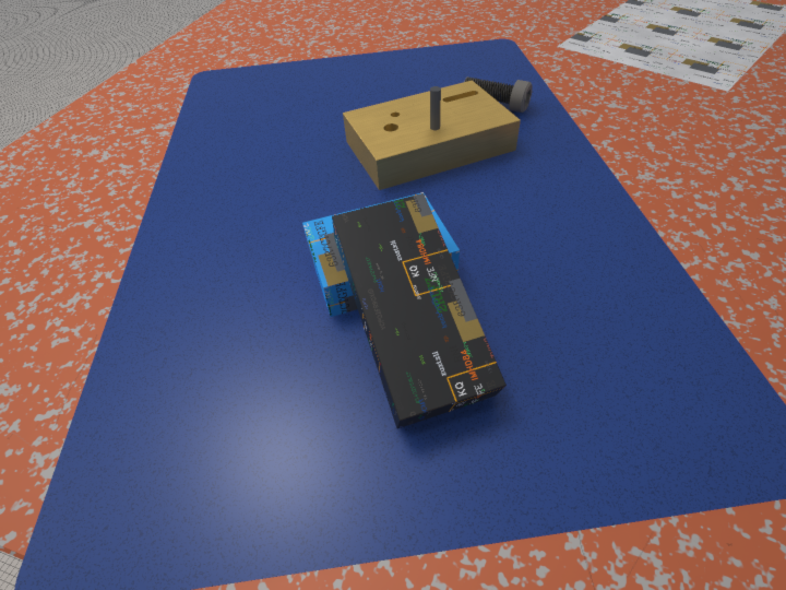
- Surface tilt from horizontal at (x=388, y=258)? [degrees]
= 18
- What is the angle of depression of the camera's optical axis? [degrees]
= 48
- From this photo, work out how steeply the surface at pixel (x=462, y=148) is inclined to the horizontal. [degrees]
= 90
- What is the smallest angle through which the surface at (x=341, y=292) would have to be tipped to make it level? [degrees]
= 90
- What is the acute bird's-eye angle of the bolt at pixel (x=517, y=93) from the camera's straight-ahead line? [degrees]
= 57
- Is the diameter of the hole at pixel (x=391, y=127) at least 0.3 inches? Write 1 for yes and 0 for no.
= 1
